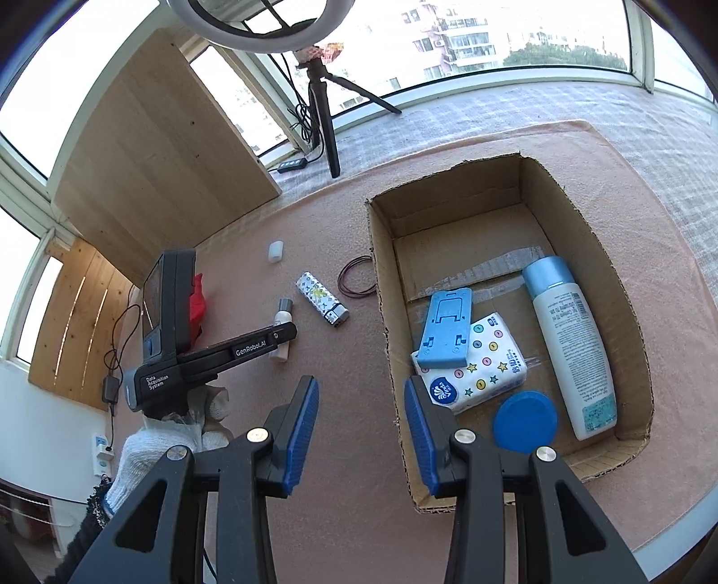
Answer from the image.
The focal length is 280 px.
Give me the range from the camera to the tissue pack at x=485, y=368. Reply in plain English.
From where the picture was taken, the tissue pack at x=485, y=368 is about 17.1 cm away.
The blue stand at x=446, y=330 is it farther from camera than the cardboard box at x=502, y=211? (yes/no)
no
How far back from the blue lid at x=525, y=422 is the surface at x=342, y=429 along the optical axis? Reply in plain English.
Relative to the camera, the surface at x=342, y=429 is deeper than the blue lid at x=525, y=422 by 7.8 cm.
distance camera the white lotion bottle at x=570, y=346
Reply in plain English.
Measured from the camera, the white lotion bottle at x=570, y=346 is 15.1 cm away.
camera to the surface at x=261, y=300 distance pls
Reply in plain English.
The camera sees the surface at x=261, y=300 at a depth of 34.5 cm.
